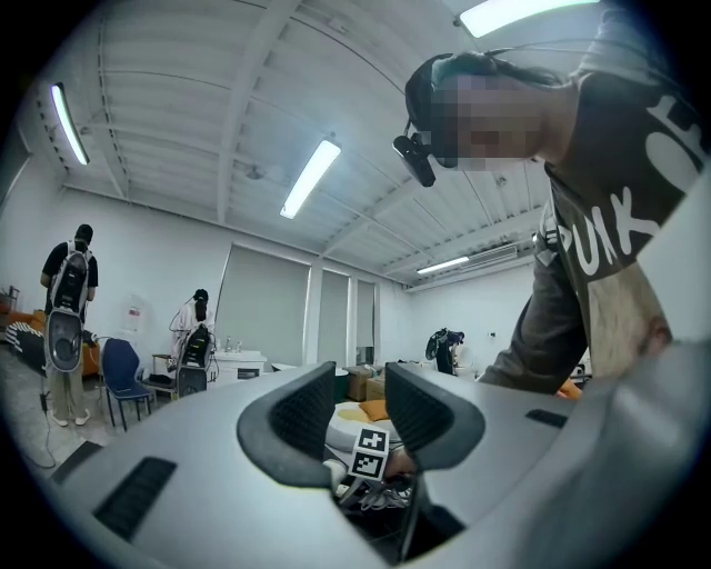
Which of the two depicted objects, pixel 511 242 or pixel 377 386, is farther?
pixel 511 242

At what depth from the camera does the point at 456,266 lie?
149.47 inches

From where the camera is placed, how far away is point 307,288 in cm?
334.1

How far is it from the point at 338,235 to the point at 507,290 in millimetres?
3891

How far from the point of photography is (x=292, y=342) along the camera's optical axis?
2.942 meters

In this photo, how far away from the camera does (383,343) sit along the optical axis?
13.580 ft

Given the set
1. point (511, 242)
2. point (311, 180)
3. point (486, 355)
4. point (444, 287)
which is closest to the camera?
point (311, 180)

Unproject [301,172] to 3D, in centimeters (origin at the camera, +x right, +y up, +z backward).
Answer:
(-52.9, 106.2, -139.1)

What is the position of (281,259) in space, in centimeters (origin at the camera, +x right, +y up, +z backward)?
(-147.9, 47.5, -310.9)

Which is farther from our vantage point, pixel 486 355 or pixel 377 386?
pixel 486 355

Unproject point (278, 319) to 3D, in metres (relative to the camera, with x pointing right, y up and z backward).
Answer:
(-1.441, -0.658, -2.869)

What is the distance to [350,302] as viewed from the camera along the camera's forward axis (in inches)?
151.53

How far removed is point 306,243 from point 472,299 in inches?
160.12

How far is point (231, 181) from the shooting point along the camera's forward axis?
1.735 metres

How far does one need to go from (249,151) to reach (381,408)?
3317 mm

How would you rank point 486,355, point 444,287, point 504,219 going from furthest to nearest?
point 444,287 > point 486,355 > point 504,219

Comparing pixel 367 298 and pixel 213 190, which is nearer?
pixel 213 190

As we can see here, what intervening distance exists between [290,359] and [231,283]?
171.3cm

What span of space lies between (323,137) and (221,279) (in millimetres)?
2614

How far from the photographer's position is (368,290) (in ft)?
14.072

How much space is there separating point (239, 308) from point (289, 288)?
98.1 centimetres

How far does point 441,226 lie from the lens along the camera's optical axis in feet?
8.625

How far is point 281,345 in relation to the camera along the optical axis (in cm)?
280.9
